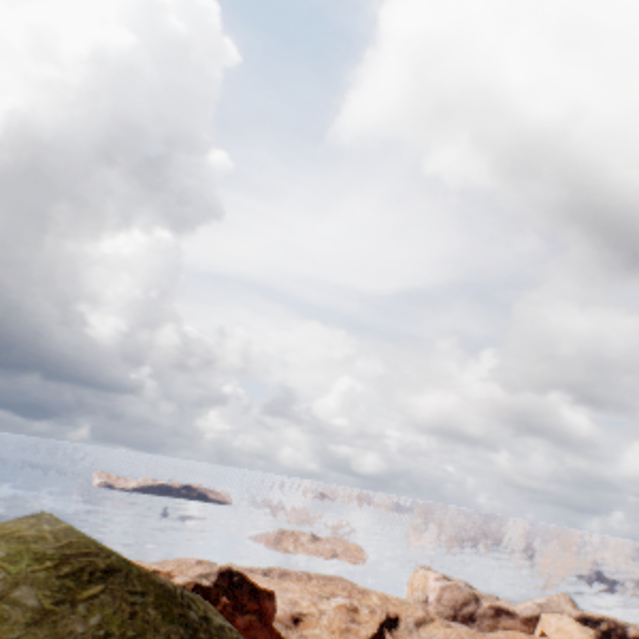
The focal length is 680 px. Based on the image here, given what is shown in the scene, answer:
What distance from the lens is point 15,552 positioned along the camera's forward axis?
2283 cm

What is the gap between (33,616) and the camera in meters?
19.7

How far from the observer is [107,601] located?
21.8 meters

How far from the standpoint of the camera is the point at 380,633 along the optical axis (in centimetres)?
6050

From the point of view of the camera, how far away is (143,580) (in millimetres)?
23921

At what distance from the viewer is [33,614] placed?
1979cm

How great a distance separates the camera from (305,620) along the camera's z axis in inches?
2423

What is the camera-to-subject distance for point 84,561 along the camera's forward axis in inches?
917

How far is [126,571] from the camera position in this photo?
934 inches
